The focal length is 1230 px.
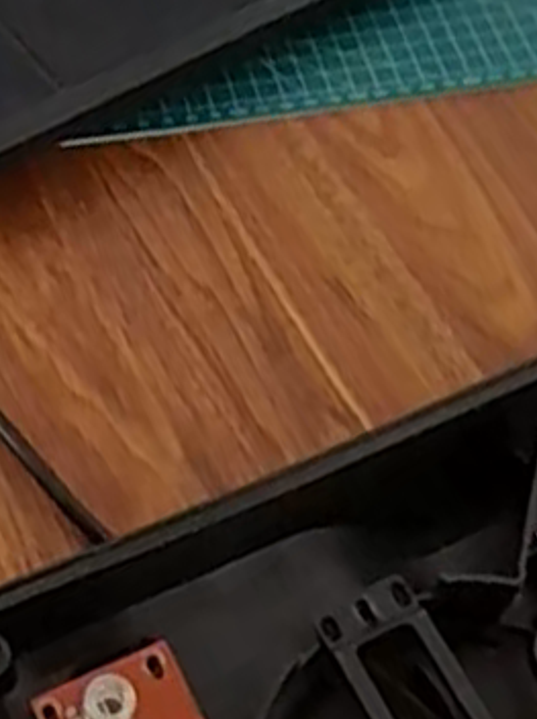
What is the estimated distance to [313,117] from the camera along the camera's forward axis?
504 millimetres

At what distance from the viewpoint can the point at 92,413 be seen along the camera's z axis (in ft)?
1.380

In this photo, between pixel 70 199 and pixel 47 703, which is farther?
pixel 70 199

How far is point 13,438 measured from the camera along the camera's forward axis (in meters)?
0.414

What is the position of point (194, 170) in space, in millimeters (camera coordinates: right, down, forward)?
(-29, -75, 483)

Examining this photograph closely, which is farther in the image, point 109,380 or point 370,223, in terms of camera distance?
point 370,223

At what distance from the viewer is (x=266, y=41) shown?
50.4 cm

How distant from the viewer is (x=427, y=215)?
0.483 m

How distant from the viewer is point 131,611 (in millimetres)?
357

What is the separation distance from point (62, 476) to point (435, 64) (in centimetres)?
24.5

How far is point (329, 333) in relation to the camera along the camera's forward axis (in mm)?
448

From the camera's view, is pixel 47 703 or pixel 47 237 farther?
pixel 47 237

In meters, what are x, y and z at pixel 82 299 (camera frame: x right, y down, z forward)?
(-0.067, -0.022, 0.441)

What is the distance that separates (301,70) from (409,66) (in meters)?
0.047

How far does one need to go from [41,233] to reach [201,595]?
0.533ft

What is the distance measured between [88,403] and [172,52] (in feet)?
0.484

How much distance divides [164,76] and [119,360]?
11.9cm

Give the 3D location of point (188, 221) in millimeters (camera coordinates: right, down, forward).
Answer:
(-31, -53, 468)

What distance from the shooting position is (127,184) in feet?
1.568

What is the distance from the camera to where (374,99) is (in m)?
0.513

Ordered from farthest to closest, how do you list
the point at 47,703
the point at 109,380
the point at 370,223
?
the point at 370,223, the point at 109,380, the point at 47,703

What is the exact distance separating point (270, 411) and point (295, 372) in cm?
1.8

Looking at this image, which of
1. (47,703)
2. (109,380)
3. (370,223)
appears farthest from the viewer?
(370,223)
